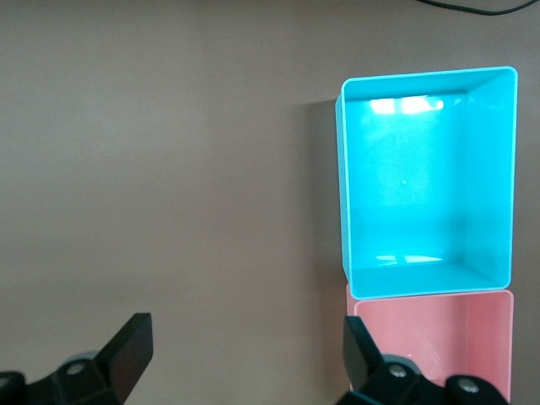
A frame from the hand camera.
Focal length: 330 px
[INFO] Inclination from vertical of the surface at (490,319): 6 deg
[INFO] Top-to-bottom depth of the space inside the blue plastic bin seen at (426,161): 3.9 inches
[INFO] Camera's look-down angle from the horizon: 82 deg
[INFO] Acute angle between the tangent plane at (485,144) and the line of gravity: 3 deg
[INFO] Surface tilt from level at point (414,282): 87 deg
